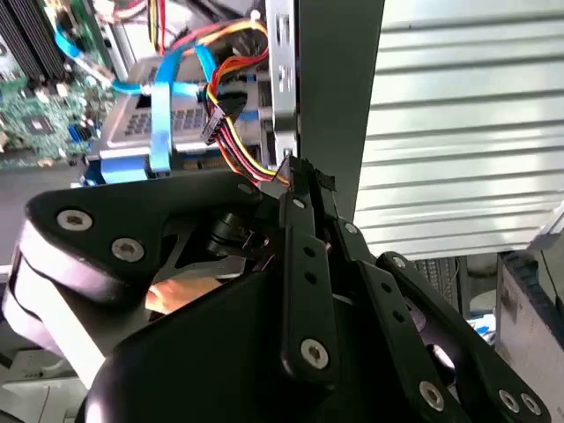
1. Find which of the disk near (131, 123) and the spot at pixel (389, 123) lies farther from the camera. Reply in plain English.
Measured from the camera, the farther of the disk near (131, 123) and the spot at pixel (389, 123) is the spot at pixel (389, 123).
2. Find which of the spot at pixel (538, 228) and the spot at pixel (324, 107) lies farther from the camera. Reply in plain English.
Measured from the camera, the farther of the spot at pixel (538, 228) and the spot at pixel (324, 107) is the spot at pixel (538, 228).
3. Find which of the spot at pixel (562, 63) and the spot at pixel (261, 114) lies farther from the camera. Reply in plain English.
Measured from the camera, the farther of the spot at pixel (562, 63) and the spot at pixel (261, 114) is the spot at pixel (562, 63).
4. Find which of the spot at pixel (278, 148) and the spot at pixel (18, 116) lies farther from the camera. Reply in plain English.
Measured from the camera, the farther of the spot at pixel (278, 148) and the spot at pixel (18, 116) is the spot at pixel (18, 116).
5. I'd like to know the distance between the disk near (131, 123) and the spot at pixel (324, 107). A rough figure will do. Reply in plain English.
Measured point to point, the disk near (131, 123) and the spot at pixel (324, 107) are 6 inches apart.
